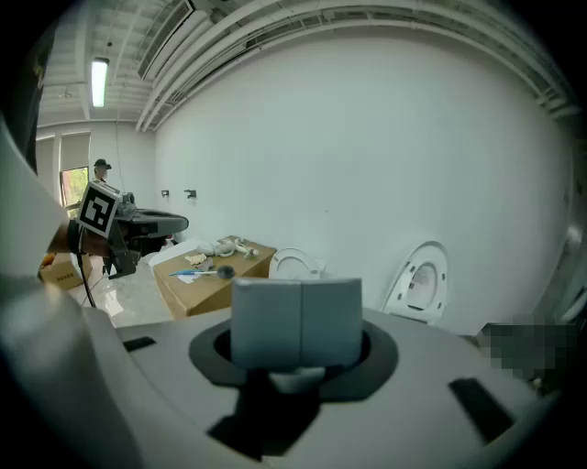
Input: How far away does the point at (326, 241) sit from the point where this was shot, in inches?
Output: about 37.6 in
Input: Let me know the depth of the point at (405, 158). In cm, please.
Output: about 60.7 cm
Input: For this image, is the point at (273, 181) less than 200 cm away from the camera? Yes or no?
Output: yes
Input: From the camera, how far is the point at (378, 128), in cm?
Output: about 62.7 cm
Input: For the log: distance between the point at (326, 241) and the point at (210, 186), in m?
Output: about 1.357 m
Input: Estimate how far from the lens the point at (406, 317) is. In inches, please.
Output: about 24.9 in
